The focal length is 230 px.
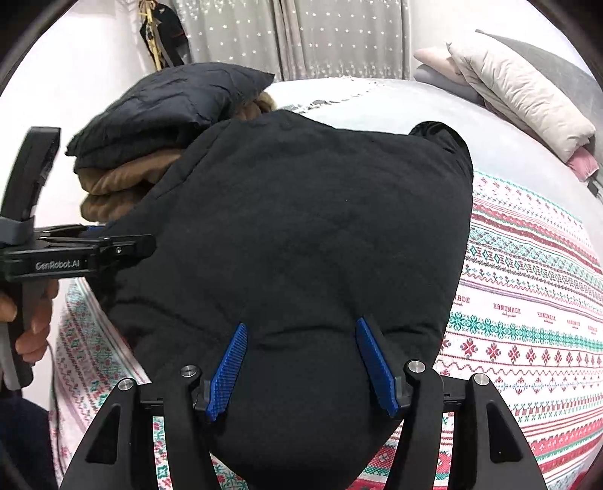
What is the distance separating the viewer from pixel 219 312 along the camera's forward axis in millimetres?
136

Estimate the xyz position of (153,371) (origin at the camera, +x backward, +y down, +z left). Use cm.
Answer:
(-11.8, 7.1, 9.9)

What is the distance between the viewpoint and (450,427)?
0.341 ft

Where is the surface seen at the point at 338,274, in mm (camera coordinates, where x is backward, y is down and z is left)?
(-136, 6, -21)

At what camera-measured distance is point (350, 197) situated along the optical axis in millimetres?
161

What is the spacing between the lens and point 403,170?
17.4 cm

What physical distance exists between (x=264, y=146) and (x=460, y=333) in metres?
0.239

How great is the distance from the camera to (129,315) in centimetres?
13.4

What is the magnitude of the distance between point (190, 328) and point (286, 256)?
0.078 meters

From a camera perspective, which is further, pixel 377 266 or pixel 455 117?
pixel 455 117

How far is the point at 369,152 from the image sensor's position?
18.7 cm

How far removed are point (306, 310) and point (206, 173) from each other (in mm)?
158

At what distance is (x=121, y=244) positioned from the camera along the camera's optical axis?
0.142 m

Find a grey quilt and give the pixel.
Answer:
(519,90)

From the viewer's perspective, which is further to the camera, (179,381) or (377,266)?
(377,266)

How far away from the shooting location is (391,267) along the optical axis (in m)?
0.135

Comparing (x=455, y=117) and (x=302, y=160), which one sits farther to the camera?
(x=455, y=117)

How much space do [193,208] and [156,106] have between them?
15.5 centimetres
